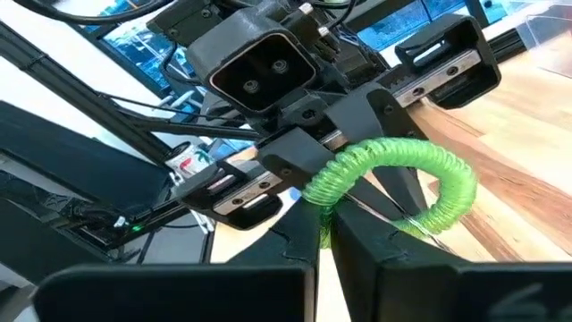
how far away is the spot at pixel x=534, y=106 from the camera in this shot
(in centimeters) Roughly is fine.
34 centimeters
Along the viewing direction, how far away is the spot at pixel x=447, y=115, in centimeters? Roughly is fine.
42 centimeters
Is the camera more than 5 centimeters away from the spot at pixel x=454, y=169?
yes
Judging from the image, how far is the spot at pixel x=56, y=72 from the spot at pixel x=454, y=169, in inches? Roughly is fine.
22 inches
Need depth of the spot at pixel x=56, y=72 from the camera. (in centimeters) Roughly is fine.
44 centimeters
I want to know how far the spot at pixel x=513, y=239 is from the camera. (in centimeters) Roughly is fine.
26 centimeters
